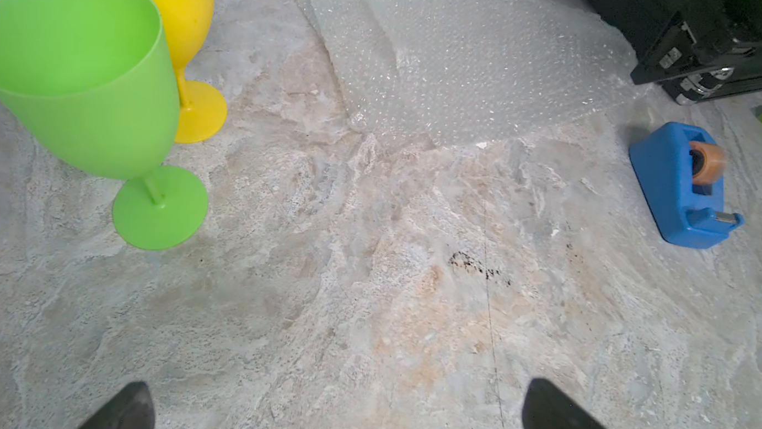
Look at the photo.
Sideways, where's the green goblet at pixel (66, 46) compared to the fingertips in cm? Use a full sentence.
Relative to the jaws, the side-to-side position of the green goblet at pixel (66, 46) is 15.4 cm left.
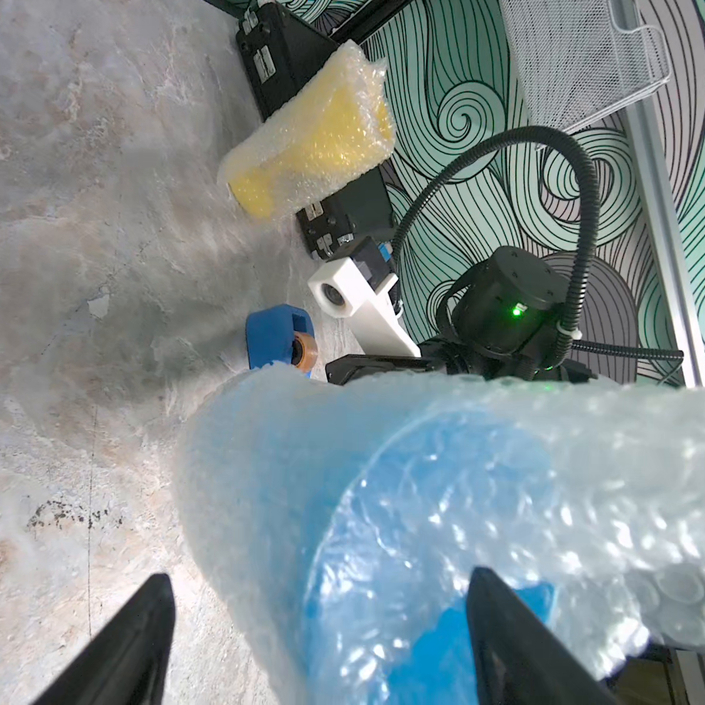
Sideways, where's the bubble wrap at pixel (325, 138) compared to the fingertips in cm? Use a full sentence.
Relative to the jaws, the side-to-side position of the bubble wrap at pixel (325, 138) is 0.5 cm right.
